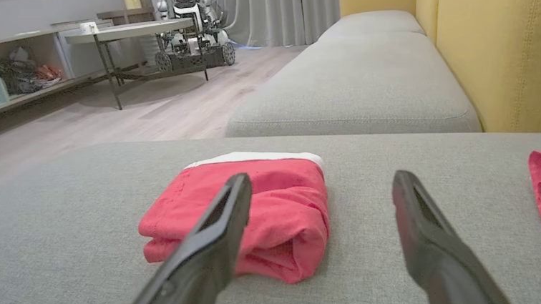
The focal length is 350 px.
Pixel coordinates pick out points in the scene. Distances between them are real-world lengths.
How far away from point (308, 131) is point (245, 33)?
3.494 metres

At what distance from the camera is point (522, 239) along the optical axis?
276 mm

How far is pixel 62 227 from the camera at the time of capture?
1.390 feet

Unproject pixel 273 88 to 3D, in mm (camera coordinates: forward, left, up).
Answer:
(912, -11, 163)

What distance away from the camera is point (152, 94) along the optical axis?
2.531m

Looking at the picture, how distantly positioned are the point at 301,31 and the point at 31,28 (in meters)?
2.350

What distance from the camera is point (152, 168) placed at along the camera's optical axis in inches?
20.59

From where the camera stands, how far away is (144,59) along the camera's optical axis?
11.729ft

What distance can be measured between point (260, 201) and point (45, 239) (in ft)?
0.846

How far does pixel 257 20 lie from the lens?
3.867m

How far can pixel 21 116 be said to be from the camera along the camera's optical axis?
2.492 metres

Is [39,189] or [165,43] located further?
[165,43]

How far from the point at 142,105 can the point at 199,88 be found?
15.35 inches

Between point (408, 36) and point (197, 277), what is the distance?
4.779 feet

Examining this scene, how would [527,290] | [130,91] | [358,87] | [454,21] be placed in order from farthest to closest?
[130,91] > [454,21] > [358,87] > [527,290]

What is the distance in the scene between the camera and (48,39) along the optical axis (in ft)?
8.031

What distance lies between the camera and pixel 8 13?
246.1 centimetres

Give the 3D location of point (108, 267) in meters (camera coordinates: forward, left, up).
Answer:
(0.348, 0.144, -0.103)

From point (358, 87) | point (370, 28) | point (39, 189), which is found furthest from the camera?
point (370, 28)

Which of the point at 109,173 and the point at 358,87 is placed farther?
the point at 358,87

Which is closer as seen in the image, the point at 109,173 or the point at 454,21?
the point at 109,173

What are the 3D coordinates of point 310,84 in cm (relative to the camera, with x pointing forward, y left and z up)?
(87.4, -10.2, 16.7)

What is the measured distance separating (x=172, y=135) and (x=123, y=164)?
4.014ft
